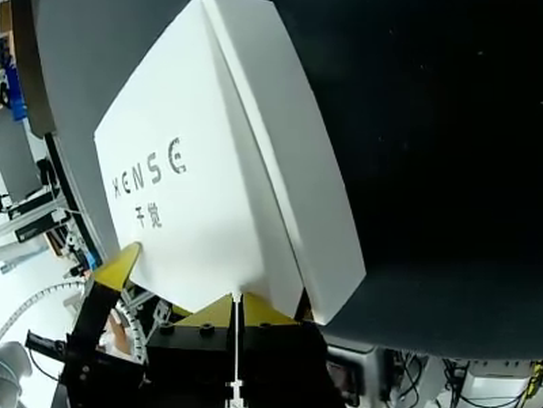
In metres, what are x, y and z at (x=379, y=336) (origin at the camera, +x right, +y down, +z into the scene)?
(0.064, 0.076, 0.144)

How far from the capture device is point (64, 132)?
1.658ft

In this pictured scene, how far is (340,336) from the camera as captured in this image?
16.7 cm

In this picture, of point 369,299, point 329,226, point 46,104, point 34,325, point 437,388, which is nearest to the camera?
point 329,226

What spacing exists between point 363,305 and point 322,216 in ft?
0.230

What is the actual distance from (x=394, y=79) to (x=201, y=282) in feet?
0.395

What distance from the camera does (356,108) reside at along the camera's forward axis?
0.107 m

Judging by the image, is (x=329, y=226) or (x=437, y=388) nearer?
(x=329, y=226)

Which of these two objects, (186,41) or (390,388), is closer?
(186,41)

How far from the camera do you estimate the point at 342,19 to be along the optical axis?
0.305 ft

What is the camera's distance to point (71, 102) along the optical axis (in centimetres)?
38.4

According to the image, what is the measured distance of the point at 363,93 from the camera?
10.2cm

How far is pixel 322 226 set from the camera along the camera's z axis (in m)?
0.107

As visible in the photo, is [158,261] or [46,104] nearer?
[158,261]

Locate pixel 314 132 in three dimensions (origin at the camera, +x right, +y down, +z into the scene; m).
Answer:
(0.017, -0.028, 0.109)

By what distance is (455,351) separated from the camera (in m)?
0.112

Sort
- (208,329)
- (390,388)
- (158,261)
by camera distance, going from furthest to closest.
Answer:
(390,388) > (158,261) > (208,329)

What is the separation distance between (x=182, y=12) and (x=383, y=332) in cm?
18.2

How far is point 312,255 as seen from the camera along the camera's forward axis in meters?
0.102

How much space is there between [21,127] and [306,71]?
3106 millimetres

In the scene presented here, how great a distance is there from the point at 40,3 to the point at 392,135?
83.9 cm

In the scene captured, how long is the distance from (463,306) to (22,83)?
1.988 m

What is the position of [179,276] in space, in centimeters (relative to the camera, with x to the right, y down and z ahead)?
(-4.9, 4.0, 14.5)
